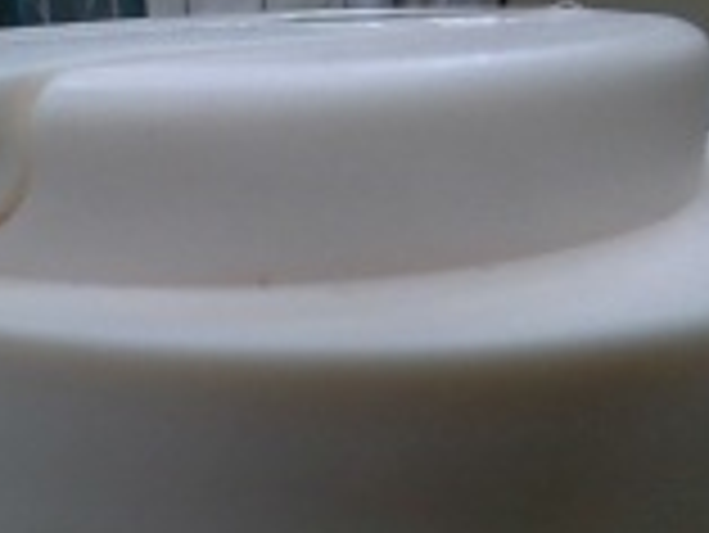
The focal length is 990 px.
Query: Range to the spot seen at column 291, row 372?
Result: Around 48 millimeters.
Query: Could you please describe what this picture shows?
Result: It is a blurry close-up of a smooth, off-white, rounded object with a stepped edge, with a dark, indistinct background along the top.
Query: How far is the surface at column 340, row 354 from where the picture was taken?
Result: Approximately 48 millimeters.
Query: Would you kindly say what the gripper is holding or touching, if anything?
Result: No gripper is visible, so I can't tell.
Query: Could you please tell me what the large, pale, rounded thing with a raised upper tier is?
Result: It looks like a smooth, off-white object with a rounded raised top, possibly a lid or container, but it's too close and blurry to be sure.
